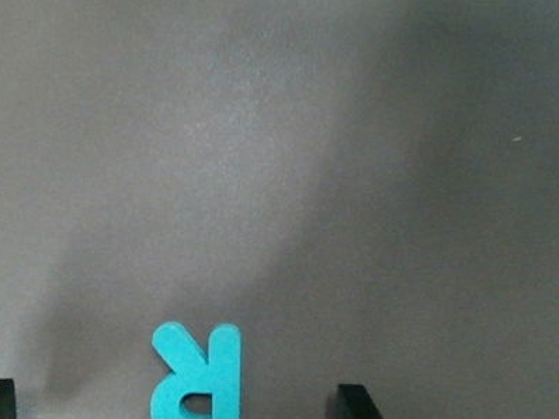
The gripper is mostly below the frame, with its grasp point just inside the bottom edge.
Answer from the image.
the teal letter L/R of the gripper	Right.
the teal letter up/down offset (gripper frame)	Up: 0.6 in.
